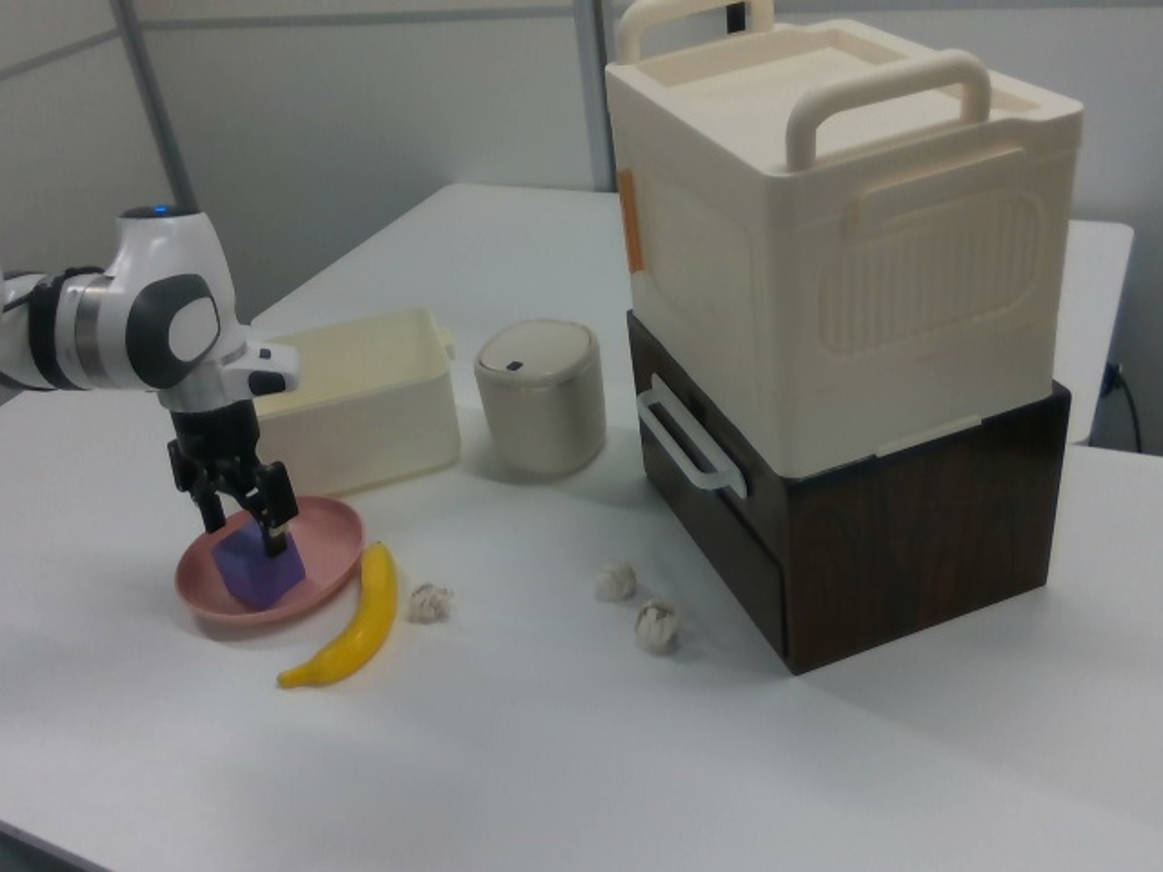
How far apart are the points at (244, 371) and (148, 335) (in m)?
0.136
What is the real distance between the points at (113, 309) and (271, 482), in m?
0.236
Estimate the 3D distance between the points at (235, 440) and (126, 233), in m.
0.215
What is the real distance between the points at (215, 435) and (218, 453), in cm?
1.9
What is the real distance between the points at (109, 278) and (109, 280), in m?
0.003
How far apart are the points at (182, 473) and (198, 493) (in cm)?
2.6
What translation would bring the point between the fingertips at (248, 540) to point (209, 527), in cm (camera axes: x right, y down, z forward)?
-4.3, -1.2, 1.2
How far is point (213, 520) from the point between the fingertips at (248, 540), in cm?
4.6
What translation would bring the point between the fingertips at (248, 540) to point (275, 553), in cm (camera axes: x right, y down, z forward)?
3.7, 1.0, -3.1
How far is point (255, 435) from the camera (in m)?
1.062
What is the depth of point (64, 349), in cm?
88.3
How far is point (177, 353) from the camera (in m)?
0.901
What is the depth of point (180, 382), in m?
0.992
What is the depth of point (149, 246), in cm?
91.8
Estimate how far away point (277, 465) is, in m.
1.052
